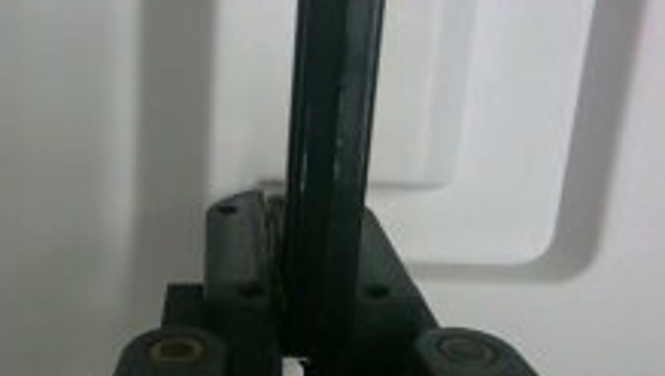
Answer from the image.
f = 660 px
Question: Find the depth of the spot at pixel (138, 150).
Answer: Close to 0.154 m.

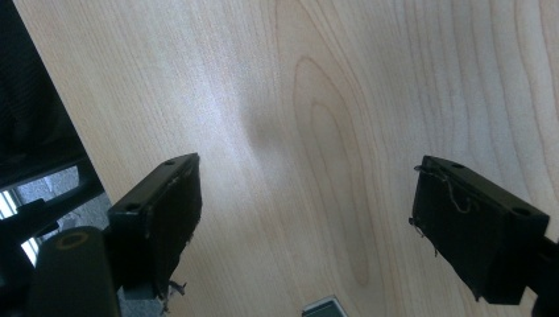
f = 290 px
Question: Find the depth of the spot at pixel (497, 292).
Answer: Close to 0.068 m.

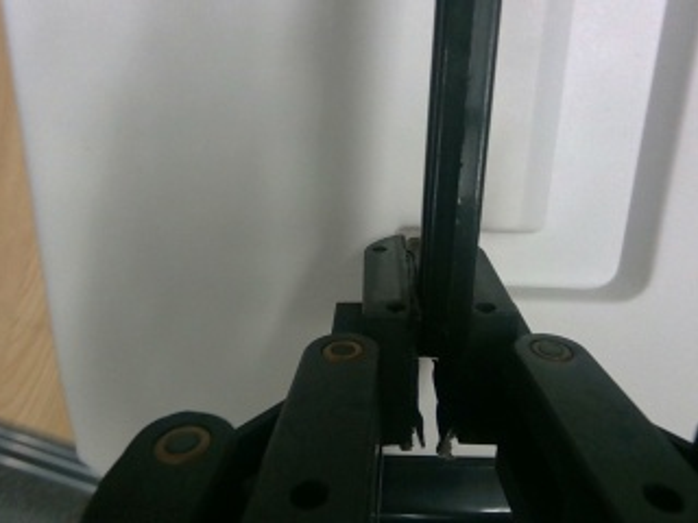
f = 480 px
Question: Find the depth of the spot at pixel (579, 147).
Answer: Close to 0.155 m.

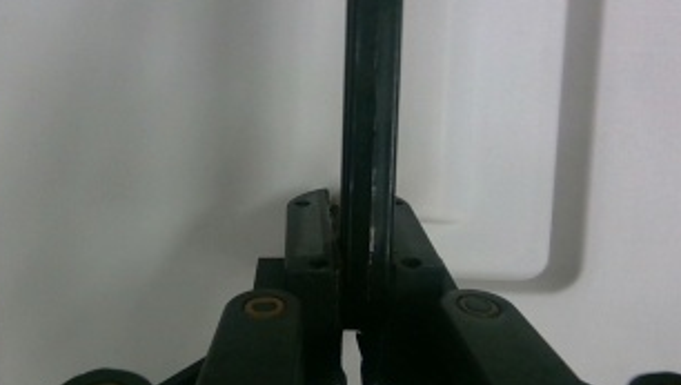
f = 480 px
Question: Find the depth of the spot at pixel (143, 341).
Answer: Close to 0.176 m.

